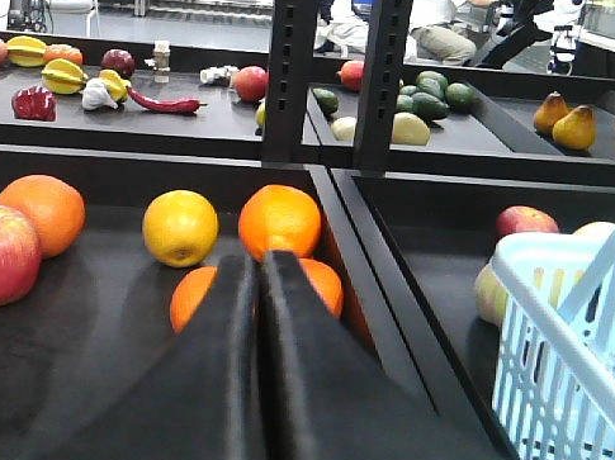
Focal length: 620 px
- distance from camera to the basket at pixel column 586, row 392? Answer in millimetres. No need to be exact. Tell me briefly.
- Close to 345 millimetres.
- Where's the basket at pixel column 586, row 392 relative to the claw, left or right? Tell me briefly.
- My answer: right.
- vertical distance from gripper axis to the basket at pixel column 586, row 392 (end-effector frame)? Answer in millimetres. No need to be exact. Tell me briefly.
- You need 183 millimetres down.
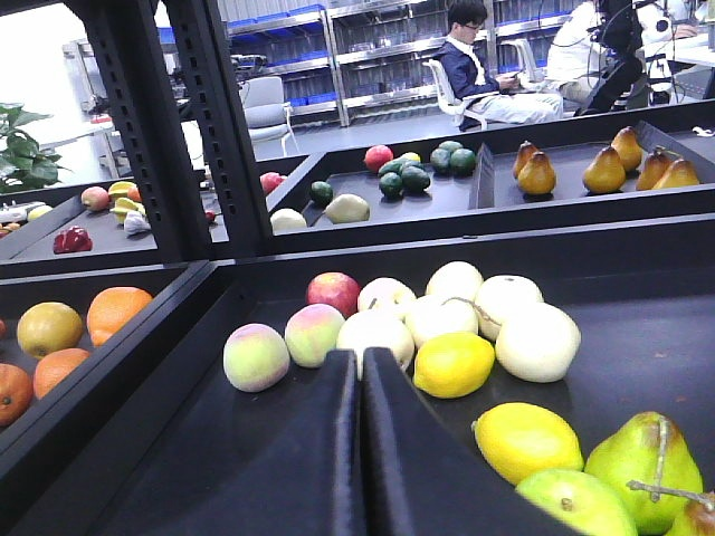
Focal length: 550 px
- distance from camera to the apple at pixel column 584, row 503? Answer in millimetres. No need to be exact. Tell me briefly.
- Close to 348 millimetres.
- Where's the apple at pixel column 584, row 503 relative to the claw, left or right? Tell me briefly.
- My answer: right.
- vertical distance from gripper axis to the apple at pixel column 584, row 503 (end-effector frame)? Answer in millimetres. No need to be exact. Tell me briefly.
- You need 201 millimetres down.
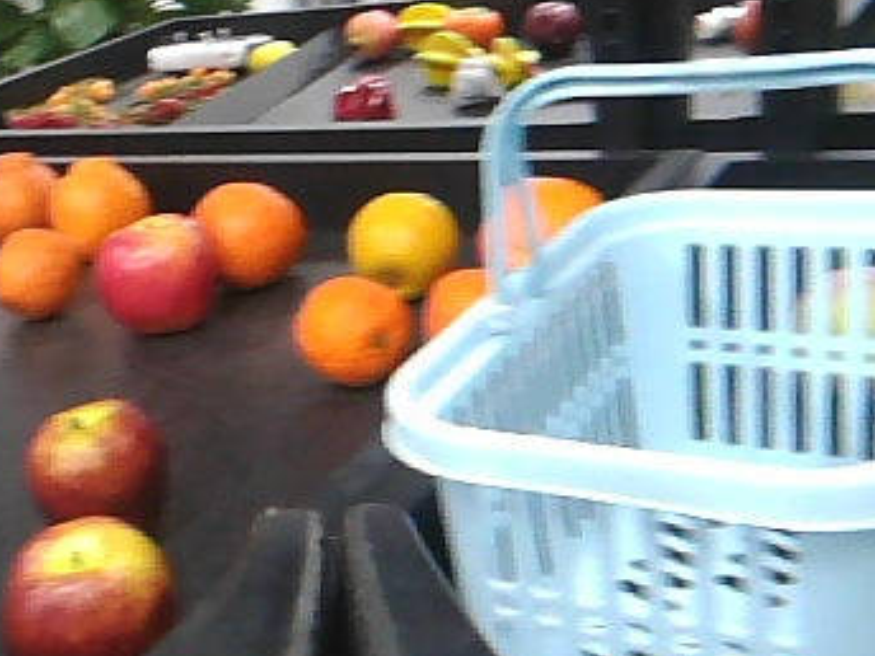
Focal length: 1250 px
- distance from camera to the apple at pixel column 87, row 606? Answer in millimetres. No need to be exact. Tell me briefly.
- Close to 526 millimetres.
- Where's the apple at pixel column 87, row 606 relative to the claw, left or right? Tell me briefly.
- My answer: left.
- vertical distance from gripper axis to the apple at pixel column 87, row 606 (end-effector frame)? Answer in millimetres. No need to be exact. Tell me briefly.
- You need 241 millimetres down.
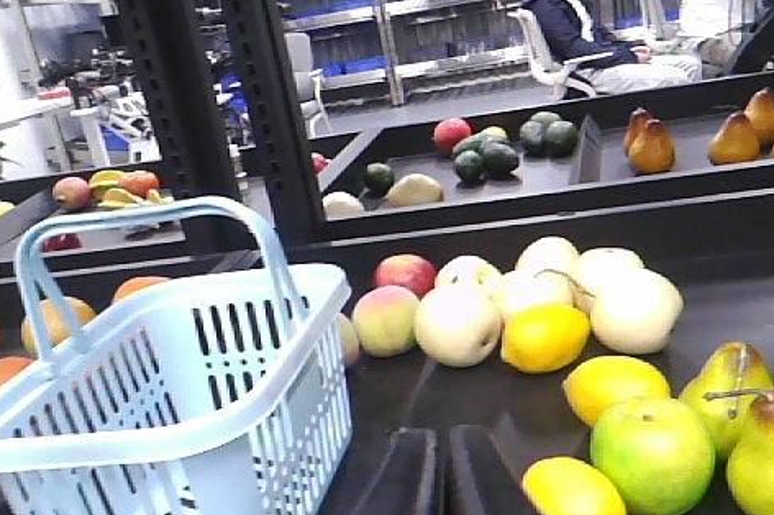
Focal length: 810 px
- distance from camera to the basket at pixel column 168, row 443? Answer in millimetres. No need to be exact. Tell me briefly.
- Close to 438 millimetres.
- Where's the basket at pixel column 168, row 443 relative to the claw, left or right? Tell me briefly.
- My answer: left.
